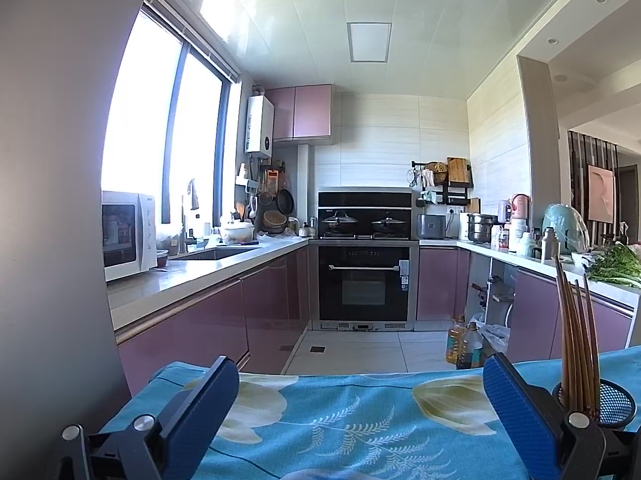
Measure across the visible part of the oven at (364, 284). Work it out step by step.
Real size ≈ 88.5 cm
Edges: (311, 284), (417, 285)
Size in pixels = sqrt((417 - 311)^2 + (285 - 284)^2) = 106 px
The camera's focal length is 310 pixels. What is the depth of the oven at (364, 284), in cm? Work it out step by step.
Distance from the camera = focal length * real size / size in pixels = 310 * 88.5 / 106 = 258.8 cm
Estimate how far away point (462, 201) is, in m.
2.919
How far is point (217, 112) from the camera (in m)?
2.077
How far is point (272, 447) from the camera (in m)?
0.278
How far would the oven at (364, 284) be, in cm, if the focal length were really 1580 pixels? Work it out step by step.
Distance from the camera = focal length * real size / size in pixels = 1580 * 88.5 / 106 = 1319.2 cm
